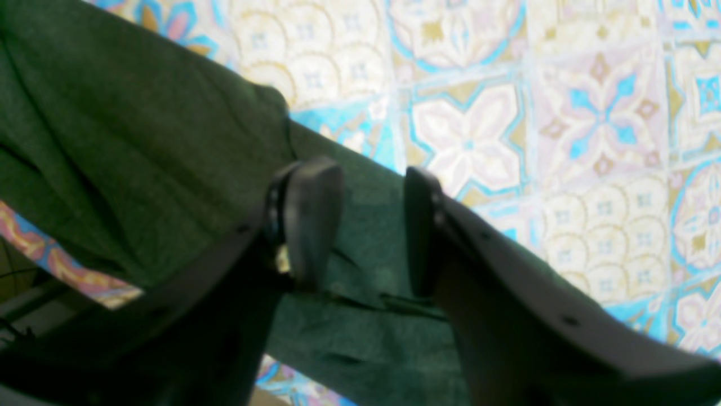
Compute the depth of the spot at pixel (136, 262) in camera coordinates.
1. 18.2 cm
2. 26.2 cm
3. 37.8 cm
1
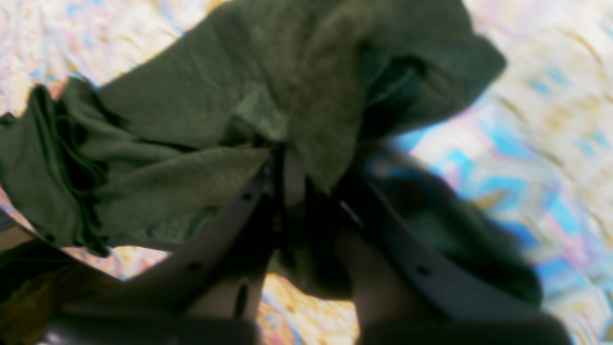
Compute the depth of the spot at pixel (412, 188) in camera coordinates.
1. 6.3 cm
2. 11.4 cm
2
